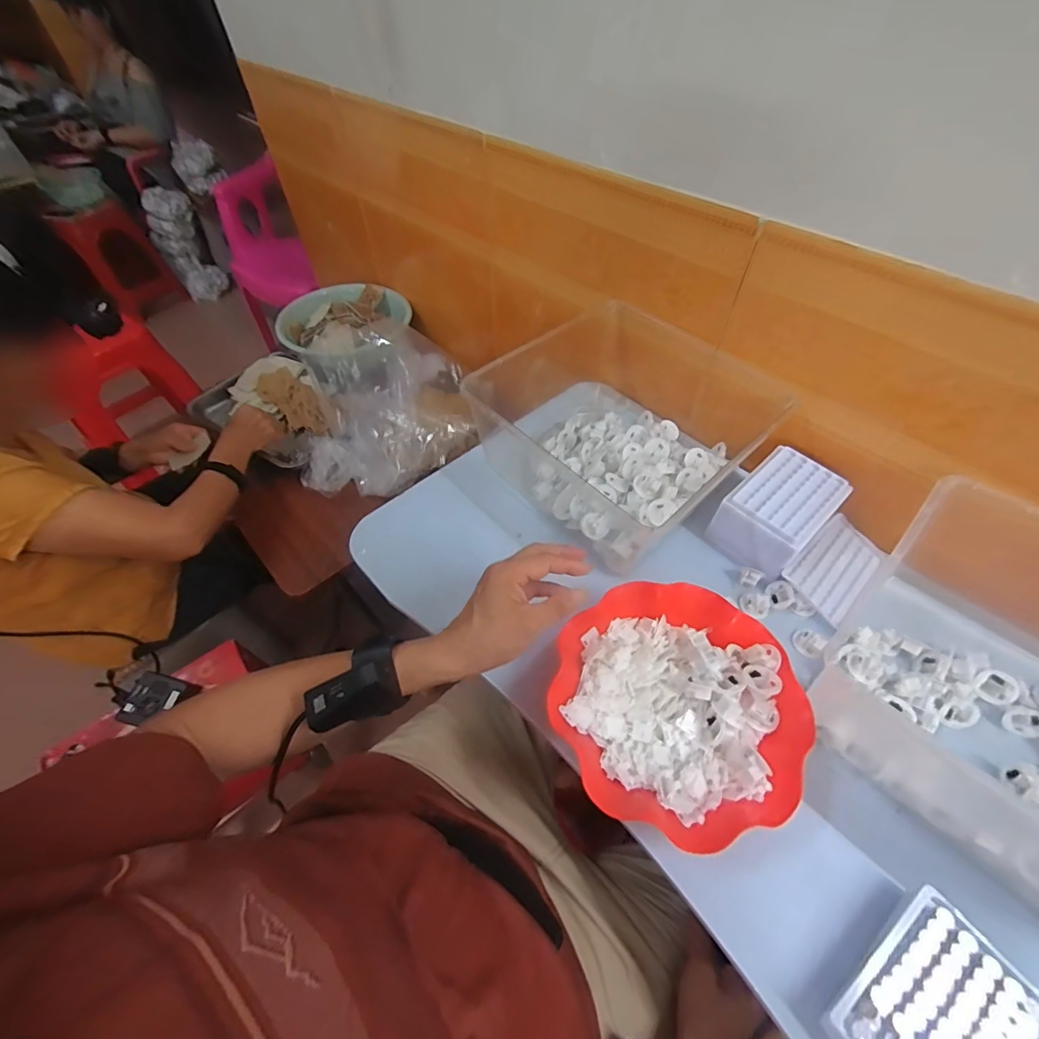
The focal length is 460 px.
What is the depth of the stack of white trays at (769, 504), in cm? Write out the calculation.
Opposite edges: (817, 463), (732, 561)
Physical span ≈ 15.8 cm
Apparent span = √((817 - 732)² + (561 - 463)²) = 130 px
Distance = focal length · physical span / apparent span = 460 · 15.8 / 130 = 55.9 cm
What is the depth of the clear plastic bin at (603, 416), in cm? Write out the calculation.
Opposite edges: (533, 506), (703, 342)
Physical span ≈ 31.7 cm
Apparent span = √((703 - 533)² + (506 - 342)²) = 236 px
Distance = focal length · physical span / apparent span = 460 · 31.7 / 236 = 61.8 cm
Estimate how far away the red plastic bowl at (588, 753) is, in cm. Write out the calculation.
Opposite edges: (685, 583), (685, 852)
Physical span ≈ 25.6 cm
Apparent span = 852 - 583 = 269 px
Distance = focal length · physical span / apparent span = 460 · 25.6 / 269 = 43.8 cm
